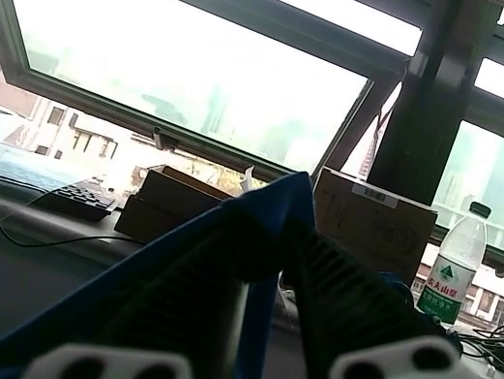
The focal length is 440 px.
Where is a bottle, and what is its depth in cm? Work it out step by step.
Pixel: (462, 247)
Endpoints: (434, 313), (483, 205)
Span in pixels = √((483 - 434)² + (313 - 205)²) = 119 px
Physical span ≈ 19.6 cm
Depth = focal length · physical span / span in pixels = 440 · 19.6 / 119 = 72.5 cm
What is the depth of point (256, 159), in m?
1.09
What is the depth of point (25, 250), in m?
0.57
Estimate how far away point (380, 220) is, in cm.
69.2
